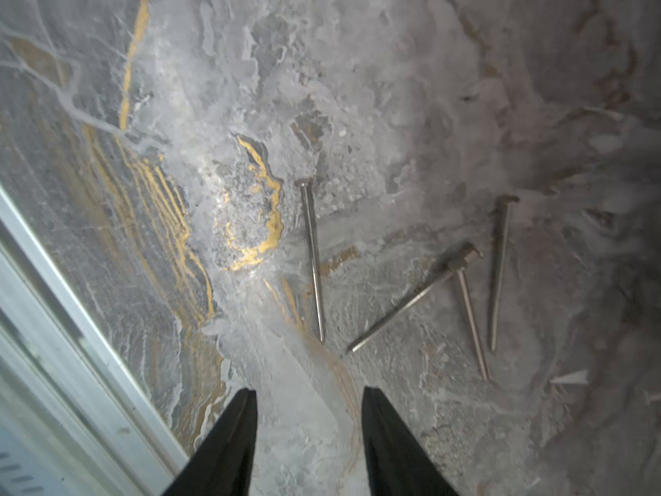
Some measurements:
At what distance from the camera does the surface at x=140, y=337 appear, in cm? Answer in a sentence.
The distance from the camera to the surface at x=140, y=337 is 13.1 centimeters.

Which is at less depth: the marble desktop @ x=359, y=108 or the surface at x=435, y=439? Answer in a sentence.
The marble desktop @ x=359, y=108 and the surface at x=435, y=439 differ in depth, and the closer of them is the marble desktop @ x=359, y=108.

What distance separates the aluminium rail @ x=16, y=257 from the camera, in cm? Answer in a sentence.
The aluminium rail @ x=16, y=257 lies at roughly 11.3 centimeters from the camera.

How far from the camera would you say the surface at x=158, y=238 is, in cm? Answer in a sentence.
Along the camera's viewing axis, the surface at x=158, y=238 is 11.2 centimeters out.

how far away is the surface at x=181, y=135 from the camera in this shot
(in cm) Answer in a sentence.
The distance from the camera to the surface at x=181, y=135 is 9.8 centimeters.

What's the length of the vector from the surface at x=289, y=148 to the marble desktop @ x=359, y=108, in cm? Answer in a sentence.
The 3D distance between the surface at x=289, y=148 and the marble desktop @ x=359, y=108 comes to 2.8 centimeters.

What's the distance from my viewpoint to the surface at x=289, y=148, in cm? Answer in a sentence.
The z-distance from the camera to the surface at x=289, y=148 is 10.1 centimeters.

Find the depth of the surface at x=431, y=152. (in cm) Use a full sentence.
The distance between the camera and the surface at x=431, y=152 comes out to 10.5 centimeters.

